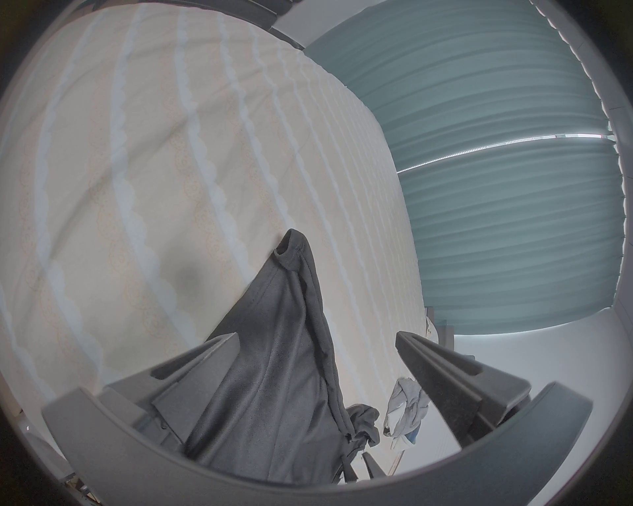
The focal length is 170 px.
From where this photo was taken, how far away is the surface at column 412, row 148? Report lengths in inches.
42.8 in.
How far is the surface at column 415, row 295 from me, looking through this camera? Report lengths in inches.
34.7 in.
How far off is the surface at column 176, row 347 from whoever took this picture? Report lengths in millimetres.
102 mm.
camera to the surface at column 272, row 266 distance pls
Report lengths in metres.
0.182 m.
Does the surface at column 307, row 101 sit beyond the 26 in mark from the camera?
No.
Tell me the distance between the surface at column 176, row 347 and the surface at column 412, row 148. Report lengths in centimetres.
157.9 cm.
